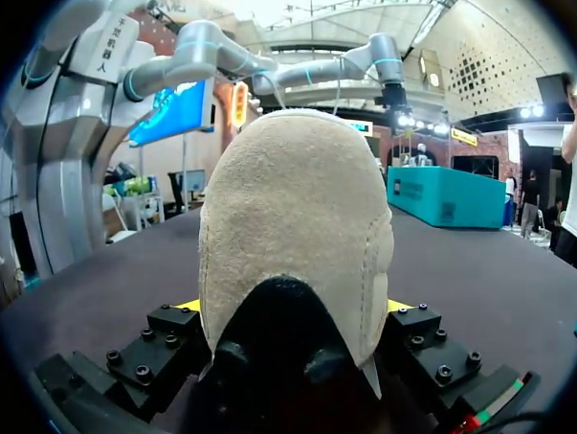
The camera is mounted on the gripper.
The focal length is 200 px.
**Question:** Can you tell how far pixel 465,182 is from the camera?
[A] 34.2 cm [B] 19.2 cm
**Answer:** A

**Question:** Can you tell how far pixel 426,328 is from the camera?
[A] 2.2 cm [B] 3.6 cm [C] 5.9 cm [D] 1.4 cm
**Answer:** C

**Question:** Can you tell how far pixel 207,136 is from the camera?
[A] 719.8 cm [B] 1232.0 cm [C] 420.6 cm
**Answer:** C

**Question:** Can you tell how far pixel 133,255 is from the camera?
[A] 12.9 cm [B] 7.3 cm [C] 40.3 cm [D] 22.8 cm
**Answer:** D

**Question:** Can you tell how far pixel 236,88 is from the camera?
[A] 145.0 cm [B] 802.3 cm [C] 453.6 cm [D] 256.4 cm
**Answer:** C

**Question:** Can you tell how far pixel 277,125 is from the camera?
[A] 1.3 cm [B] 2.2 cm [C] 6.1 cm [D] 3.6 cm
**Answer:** C

